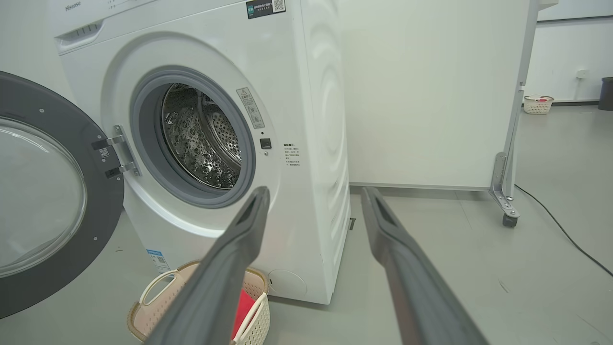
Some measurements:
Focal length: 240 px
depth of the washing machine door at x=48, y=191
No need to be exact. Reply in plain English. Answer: The washing machine door at x=48, y=191 appears at a camera distance of 19 in.
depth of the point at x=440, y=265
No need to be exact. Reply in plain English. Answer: The point at x=440, y=265 appears at a camera distance of 30 in.
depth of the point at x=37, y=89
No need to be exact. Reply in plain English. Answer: The point at x=37, y=89 appears at a camera distance of 18 in.
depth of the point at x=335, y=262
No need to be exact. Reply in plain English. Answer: The point at x=335, y=262 appears at a camera distance of 29 in.
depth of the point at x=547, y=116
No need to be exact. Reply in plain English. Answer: The point at x=547, y=116 appears at a camera distance of 87 in.
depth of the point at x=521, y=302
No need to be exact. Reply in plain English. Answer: The point at x=521, y=302 appears at a camera distance of 24 in.
